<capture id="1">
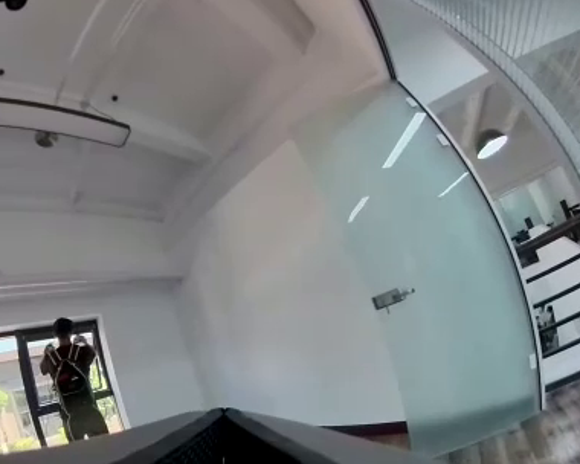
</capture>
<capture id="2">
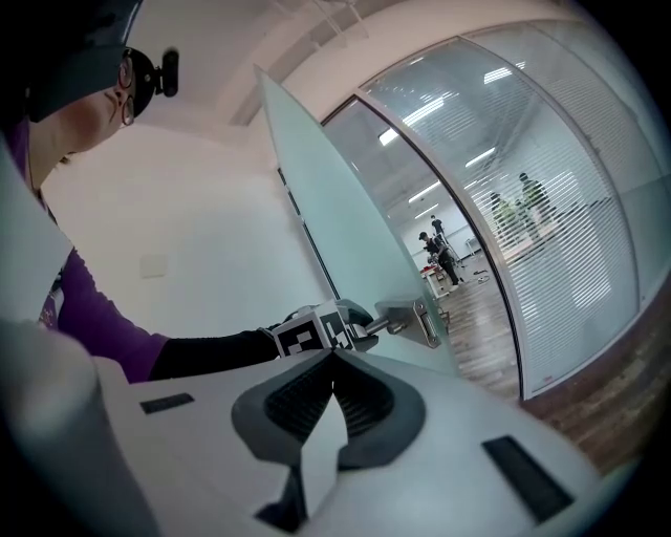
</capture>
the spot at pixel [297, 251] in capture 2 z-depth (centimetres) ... 100
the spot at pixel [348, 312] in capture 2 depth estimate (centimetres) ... 27
